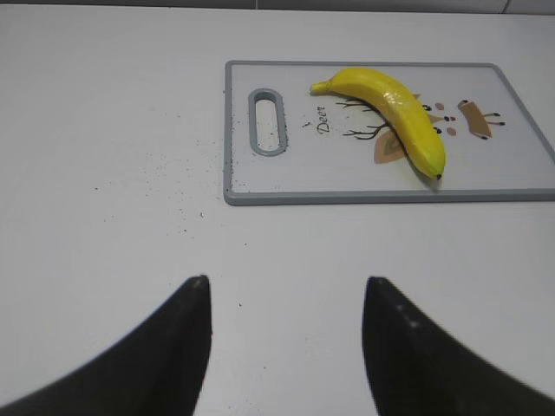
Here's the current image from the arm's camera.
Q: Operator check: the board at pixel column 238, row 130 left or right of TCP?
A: Left.
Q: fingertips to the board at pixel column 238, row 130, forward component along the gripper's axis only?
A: 36.5 cm.
